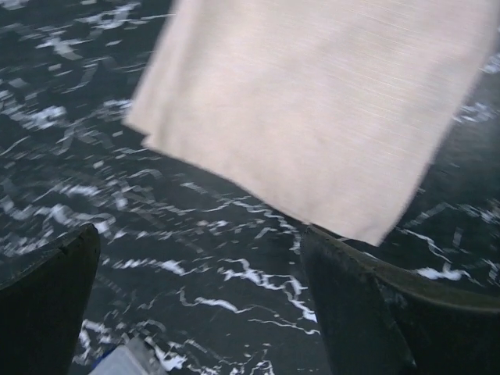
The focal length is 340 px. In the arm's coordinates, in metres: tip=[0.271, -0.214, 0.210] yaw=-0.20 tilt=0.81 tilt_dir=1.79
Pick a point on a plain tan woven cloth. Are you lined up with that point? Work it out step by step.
Plain tan woven cloth: pixel (301, 93)
Going straight down, the gripper lands at: (280, 181)
Offset right in the picture: about 0.017 m
Offset up in the picture: about 0.082 m
Picture right, in the arm's axes = (cos(yaw), sin(yaw)) = (cos(-0.20), sin(-0.20)) = (0.980, -0.199)
Picture up, in the arm's axes = (-sin(yaw), cos(yaw)) = (0.199, 0.980)
Move = offset right * picture right + offset up * picture up = 0.017 * (0.980, -0.199) + 0.082 * (0.199, 0.980) = (0.033, 0.077) m
Target = tip + move = (0.271, -0.214) + (0.033, 0.077) = (0.304, -0.137) m
Distance to move = sqrt(0.033^2 + 0.077^2) = 0.084 m
Lined up (within 0.02 m)? 0.084 >= 0.02, so no
